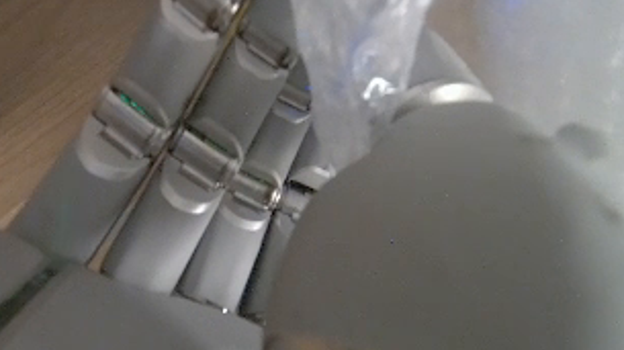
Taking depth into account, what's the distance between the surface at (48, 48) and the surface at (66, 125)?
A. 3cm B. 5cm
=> B
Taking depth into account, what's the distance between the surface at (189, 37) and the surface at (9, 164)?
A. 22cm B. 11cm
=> A
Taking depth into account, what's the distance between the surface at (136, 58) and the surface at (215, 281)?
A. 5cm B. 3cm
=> A
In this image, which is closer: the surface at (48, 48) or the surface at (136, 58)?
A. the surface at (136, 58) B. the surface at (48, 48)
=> A
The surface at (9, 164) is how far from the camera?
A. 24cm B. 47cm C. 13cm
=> A
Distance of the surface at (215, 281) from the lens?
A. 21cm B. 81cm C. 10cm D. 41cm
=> C
